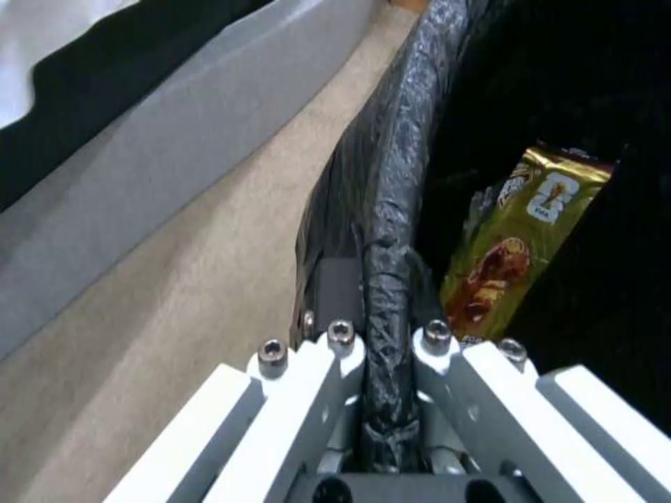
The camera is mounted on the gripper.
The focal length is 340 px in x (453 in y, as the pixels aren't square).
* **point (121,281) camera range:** 513 mm
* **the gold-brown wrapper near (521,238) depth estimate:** 239 mm
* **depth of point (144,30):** 386 mm
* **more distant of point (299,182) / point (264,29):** point (299,182)
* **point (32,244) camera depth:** 395 mm
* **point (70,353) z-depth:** 454 mm
